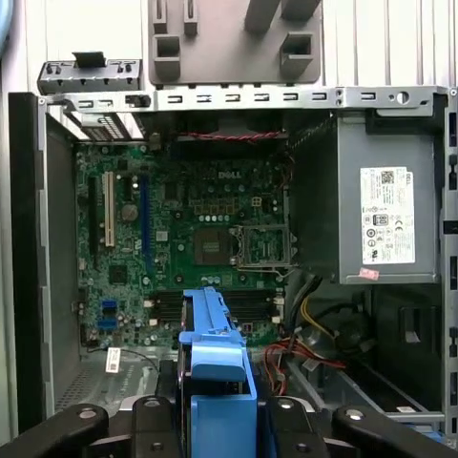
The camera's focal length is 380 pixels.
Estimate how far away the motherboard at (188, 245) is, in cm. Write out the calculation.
Actual span ≈ 24.5 cm
Edge pixels: (78, 247), (290, 244)
Span in pixels = √((290 - 78)² + (247 - 244)²) = 212 px
Depth = focal length × actual span / span in pixels = 380 × 24.5 / 212 = 43.9 cm
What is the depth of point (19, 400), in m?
0.292
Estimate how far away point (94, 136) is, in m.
0.413
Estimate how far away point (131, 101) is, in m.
0.286
